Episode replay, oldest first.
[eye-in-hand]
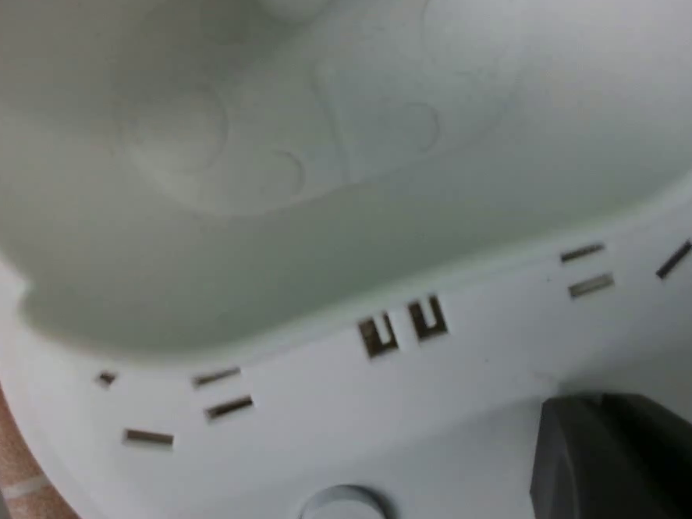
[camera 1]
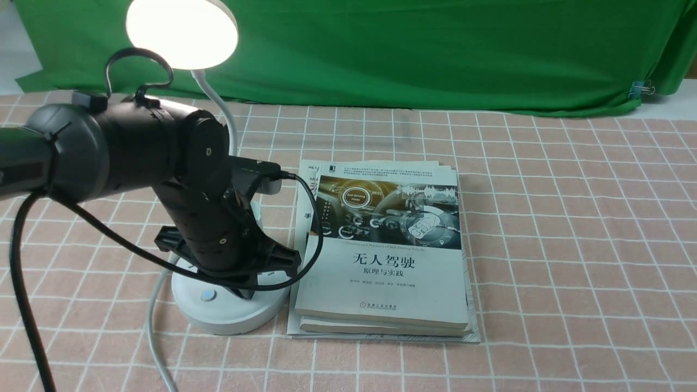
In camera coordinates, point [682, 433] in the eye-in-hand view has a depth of 10.4 centimetres.
